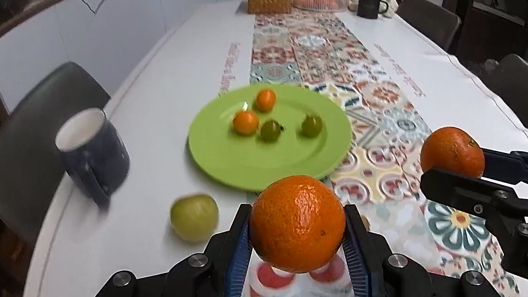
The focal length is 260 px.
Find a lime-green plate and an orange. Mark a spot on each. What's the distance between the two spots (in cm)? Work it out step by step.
Lime-green plate: pixel (248, 163), depth ~ 32.0 cm
Orange: pixel (296, 217), depth ~ 9.3 cm
Offset in the image plane ~ 5.9 cm
Depth offset = 32.0 - 9.3 = 22.7 cm
Distance = sqrt(offset in the image plane**2 + depth offset**2) = sqrt(5.9**2 + 22.7**2) = 23.5 cm
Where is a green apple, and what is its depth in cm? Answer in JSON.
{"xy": [193, 215], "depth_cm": 22.0}
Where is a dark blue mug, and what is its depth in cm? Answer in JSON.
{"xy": [91, 148], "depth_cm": 22.9}
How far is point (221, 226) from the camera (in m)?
0.259
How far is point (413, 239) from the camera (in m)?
0.251
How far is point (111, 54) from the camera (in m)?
1.035
